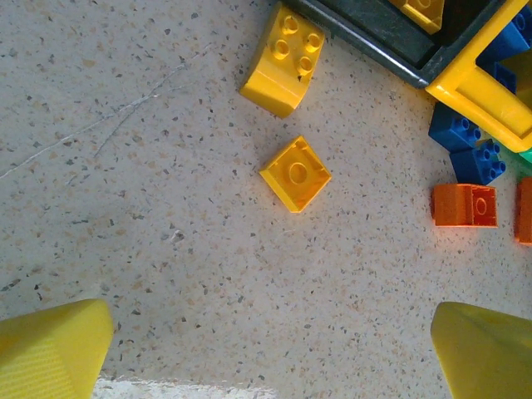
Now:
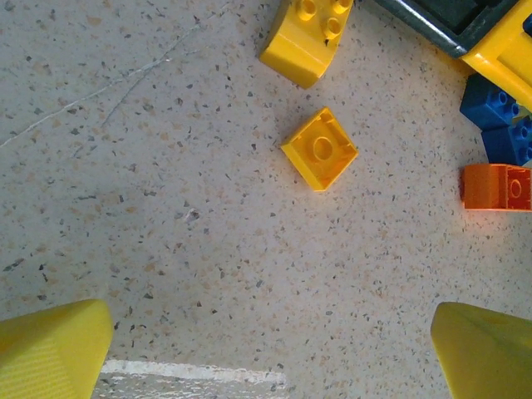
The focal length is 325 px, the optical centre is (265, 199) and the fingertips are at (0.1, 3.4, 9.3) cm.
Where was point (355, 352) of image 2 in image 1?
[333, 363]
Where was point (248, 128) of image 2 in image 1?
[230, 155]
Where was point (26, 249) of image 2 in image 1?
[22, 270]
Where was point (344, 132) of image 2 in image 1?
[318, 158]
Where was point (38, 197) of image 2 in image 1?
[35, 222]
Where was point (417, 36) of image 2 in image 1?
[385, 69]
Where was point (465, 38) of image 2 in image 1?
[425, 72]
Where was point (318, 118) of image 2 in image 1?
[294, 145]
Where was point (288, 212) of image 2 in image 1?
[267, 232]
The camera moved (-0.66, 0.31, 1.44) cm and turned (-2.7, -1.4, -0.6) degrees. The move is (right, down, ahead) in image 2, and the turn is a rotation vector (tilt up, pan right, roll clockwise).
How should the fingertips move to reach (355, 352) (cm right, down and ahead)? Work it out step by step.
In image 1: (333, 363)
Lens distortion: small
With the camera's turn undone = (333, 363) rotated by (2.7, 1.4, 0.6) degrees = (338, 346)
Shift in x = 338 − 355 = -17 px
Pixels from centre = 338 − 265 = 73 px
Depth = (focal length × move right − pixels from centre × move ahead) / shift = (325 × (-0.66) − 73 × 1.44) / (-17) = (-214.5 − 105.12) / (-17) = -319.62 / (-17) = 18.8 cm
Right of the camera = (x − centre x) × depth / focal length = (355 − 265) × 18.8 / 325 = 5.2 cm
Down from the camera = (y − centre y) × depth / focal length = (352 − 199) × 18.8 / 325 = 8.9 cm
Offset = (right, down, depth) − fingertips = (5.2, 8.9, 18.8) − (0.1, 3.4, 9.3) = (5.1, 5.5, 9.5) cm
Would the fingertips close on that exact spot? no
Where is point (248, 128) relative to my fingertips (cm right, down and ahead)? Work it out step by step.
In image 1: (230, 155)
Lens distortion: small
With the camera's turn undone = (230, 155) rotated by (2.7, 1.4, 0.6) degrees = (238, 139)
Shift in y = 139 − 128 = 11 px
Pixels from centre = 139 − 199 = -60 px
Depth = (focal length × move down − pixels from centre × move ahead) / shift = (325 × 0.31 − (-60) × 1.44) / 11 = (100.75 − (-86.4)) / 11 = 187.15 / 11 = 17.0 cm
Right of the camera = (x − centre x) × depth / focal length = (248 − 265) × 17.0 / 325 = -0.9 cm
Down from the camera = (y − centre y) × depth / focal length = (128 − 199) × 17.0 / 325 = -3.7 cm
Offset = (right, down, depth) − fingertips = (-0.9, -3.7, 17.0) − (0.1, 3.4, 9.3) = (-1.0, -7.1, 7.7) cm
Would the fingertips close on that exact spot? no
